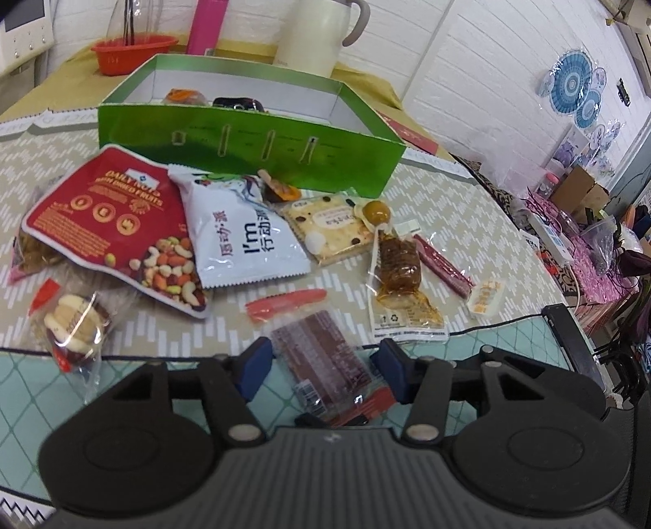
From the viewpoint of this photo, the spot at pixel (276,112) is 15.4 inches away.
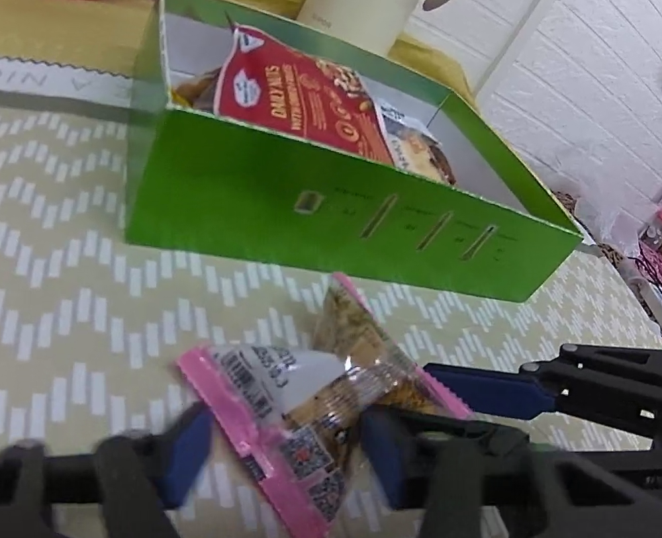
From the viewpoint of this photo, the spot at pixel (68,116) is 9.8 inches away.
